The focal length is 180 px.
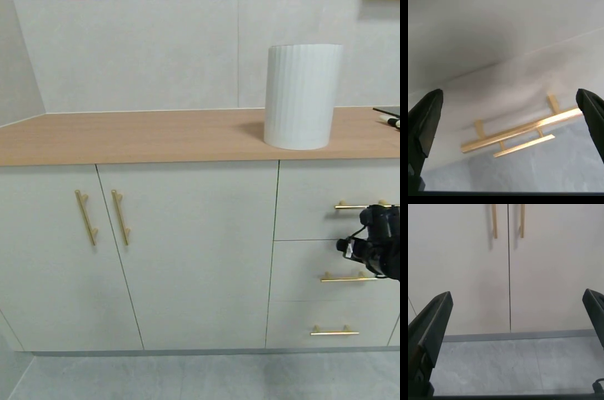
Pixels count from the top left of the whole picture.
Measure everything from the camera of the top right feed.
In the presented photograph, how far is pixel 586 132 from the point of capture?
635 mm

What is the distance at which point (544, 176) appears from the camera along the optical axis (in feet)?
1.996

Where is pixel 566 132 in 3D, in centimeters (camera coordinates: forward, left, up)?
(64.1, -21.6, -12.4)

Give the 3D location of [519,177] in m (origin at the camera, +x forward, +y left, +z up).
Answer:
(0.611, -0.047, -0.275)

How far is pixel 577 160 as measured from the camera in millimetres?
612

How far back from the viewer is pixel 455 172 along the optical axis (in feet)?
2.113

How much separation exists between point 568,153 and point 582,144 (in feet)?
0.191

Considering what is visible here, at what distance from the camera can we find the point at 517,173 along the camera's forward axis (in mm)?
616

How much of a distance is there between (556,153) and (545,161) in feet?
0.160

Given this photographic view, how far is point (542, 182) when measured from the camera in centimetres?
60.5

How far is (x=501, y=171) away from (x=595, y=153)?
32.7 centimetres

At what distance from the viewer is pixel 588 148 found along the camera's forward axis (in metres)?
0.620

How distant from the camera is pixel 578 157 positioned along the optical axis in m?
0.615
